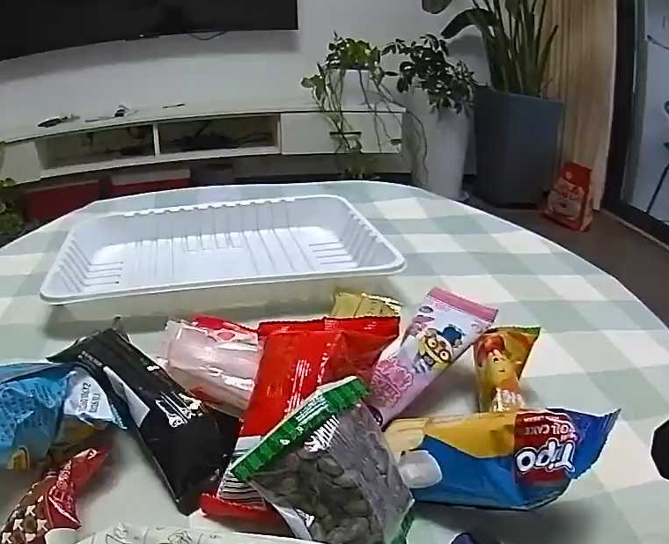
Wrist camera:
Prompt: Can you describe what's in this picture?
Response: Colourful snack packets are piled on a checked tablecloth in front of an empty white plastic tray, with a low cabinet and potted plants behind.

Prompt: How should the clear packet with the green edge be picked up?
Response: Gently, by its sealed edge

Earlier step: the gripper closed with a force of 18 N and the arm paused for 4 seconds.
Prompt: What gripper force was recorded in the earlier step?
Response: 18 N

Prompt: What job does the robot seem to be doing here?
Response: Probably sorting snacks into a container

Prompt: What is the depth value of the red packet near (311, 359) (m)? Tell me briefly.
Response: 0.26 m.

